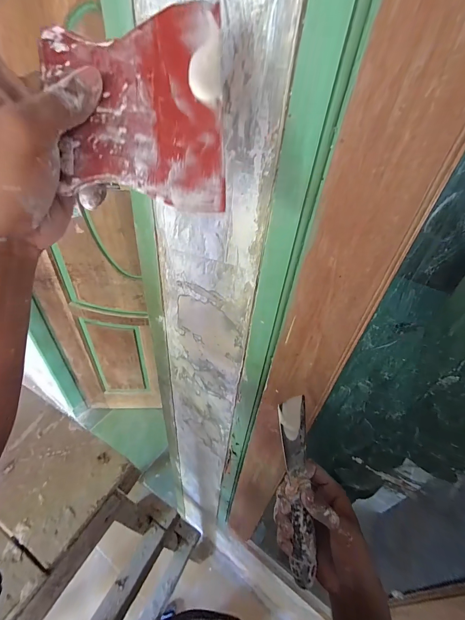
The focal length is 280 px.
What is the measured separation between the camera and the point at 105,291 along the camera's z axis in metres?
1.074

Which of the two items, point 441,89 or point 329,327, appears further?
point 329,327

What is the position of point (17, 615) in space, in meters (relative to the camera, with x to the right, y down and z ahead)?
(-0.240, 0.341, 0.317)

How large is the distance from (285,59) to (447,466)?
38.7cm

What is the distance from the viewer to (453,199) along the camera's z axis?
7.18 inches

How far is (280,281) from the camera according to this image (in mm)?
283

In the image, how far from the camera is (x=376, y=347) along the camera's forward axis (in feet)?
0.878

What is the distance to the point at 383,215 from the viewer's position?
19.9 cm

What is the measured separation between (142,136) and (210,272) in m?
0.178

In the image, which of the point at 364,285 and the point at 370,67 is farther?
the point at 364,285

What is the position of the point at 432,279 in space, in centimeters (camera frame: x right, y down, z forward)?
(14.9, -2.3, 21.2)

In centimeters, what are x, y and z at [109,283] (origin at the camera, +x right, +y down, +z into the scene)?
(-45.4, -10.0, 105.1)

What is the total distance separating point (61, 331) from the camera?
116.1 cm

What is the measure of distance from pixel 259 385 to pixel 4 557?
37.2 cm

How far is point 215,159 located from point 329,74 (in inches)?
3.61

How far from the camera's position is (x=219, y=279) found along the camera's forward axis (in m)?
0.331

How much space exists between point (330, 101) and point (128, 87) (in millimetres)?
127

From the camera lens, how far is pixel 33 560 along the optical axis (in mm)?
345

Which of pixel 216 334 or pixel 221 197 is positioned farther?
pixel 216 334

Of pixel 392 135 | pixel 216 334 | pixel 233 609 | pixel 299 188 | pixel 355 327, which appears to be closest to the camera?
pixel 392 135

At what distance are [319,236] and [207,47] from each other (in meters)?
0.144

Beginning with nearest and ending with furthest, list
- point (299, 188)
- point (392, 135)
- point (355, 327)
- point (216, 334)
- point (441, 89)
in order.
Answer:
point (441, 89), point (392, 135), point (299, 188), point (355, 327), point (216, 334)

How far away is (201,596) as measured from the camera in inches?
45.04
